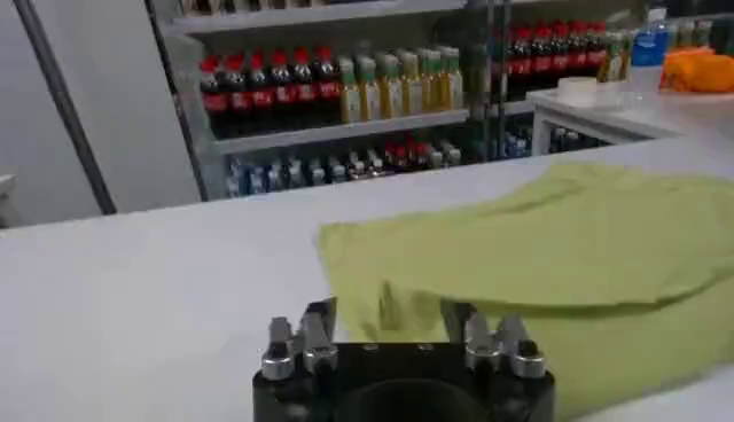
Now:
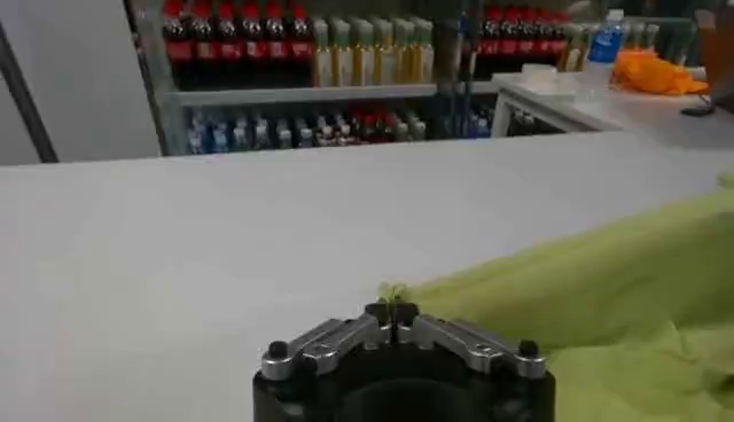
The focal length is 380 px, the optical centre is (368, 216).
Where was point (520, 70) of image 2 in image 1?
[556, 85]
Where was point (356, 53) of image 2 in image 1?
[383, 87]
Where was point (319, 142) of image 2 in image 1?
[352, 178]
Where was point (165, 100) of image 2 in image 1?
[204, 151]
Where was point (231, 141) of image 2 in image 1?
[267, 183]
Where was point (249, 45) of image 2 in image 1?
[279, 90]
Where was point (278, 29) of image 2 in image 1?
[305, 72]
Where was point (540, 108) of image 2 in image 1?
[583, 122]
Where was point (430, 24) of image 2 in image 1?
[456, 51]
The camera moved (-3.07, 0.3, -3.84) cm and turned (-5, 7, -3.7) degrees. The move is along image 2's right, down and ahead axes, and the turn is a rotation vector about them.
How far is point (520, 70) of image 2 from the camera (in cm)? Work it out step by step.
In image 1: (556, 85)
Lens distortion: small
With the camera's turn undone = (556, 85) rotated by (5, -7, 3.7) degrees = (515, 66)
Disparity in x = 515 - 520 = -5 px, too small to triangulate
Depth ≈ 146.0 cm
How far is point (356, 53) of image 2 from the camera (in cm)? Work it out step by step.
In image 1: (383, 87)
Lens distortion: small
With the camera's turn undone = (383, 87) rotated by (5, -7, 3.7) degrees = (346, 48)
Disparity in x = 346 - 356 = -10 px
Pixels from centre = 346 - 368 = -22 px
Depth = (focal length * move right - pixels from centre * move ahead) / disparity = (380 * (-3.07) - (-22) * (-3.84)) / (-10) = (-1166.6 - 84.48) / (-10) = -1251.08 / (-10) = 125.1 cm
